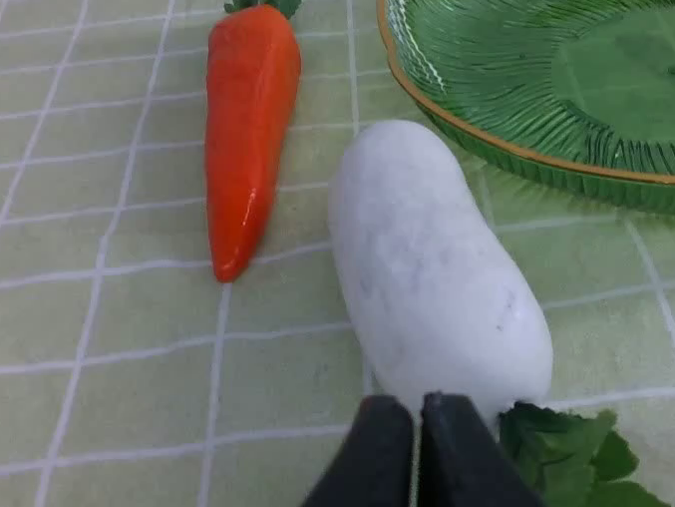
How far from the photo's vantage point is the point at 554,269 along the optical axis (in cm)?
30.0

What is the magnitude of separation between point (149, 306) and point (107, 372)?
29 mm

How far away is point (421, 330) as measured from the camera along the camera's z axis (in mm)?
227

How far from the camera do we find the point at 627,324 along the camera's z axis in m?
0.278

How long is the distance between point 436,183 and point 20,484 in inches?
5.90

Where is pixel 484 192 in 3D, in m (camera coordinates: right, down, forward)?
(0.055, -0.023, 0.334)

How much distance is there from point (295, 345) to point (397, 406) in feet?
0.601

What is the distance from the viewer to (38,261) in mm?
344

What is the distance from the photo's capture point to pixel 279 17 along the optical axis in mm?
388

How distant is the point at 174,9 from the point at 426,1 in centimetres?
15.4

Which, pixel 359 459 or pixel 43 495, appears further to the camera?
pixel 43 495

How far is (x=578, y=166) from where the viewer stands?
28.1 centimetres

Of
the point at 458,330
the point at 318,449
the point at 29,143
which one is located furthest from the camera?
the point at 29,143

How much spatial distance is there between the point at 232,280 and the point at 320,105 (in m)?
0.110

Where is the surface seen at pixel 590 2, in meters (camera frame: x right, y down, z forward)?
(0.120, -0.119, 0.419)

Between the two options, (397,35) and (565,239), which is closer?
(565,239)

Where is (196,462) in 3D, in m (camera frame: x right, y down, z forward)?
(-0.041, 0.061, 0.266)

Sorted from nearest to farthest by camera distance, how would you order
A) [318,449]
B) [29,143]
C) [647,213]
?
[318,449]
[647,213]
[29,143]

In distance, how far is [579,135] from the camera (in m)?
0.352

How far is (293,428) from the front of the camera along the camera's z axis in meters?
0.269

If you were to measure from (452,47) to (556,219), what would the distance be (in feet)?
0.359

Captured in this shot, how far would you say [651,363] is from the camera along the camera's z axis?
0.872 ft

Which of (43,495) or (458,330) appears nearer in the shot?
(458,330)
